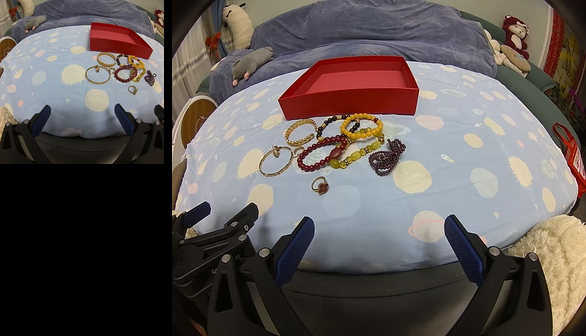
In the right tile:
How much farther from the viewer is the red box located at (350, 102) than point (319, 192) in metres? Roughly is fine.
About 0.06 metres.
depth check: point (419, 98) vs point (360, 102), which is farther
Point (419, 98).
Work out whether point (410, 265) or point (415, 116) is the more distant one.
Point (415, 116).
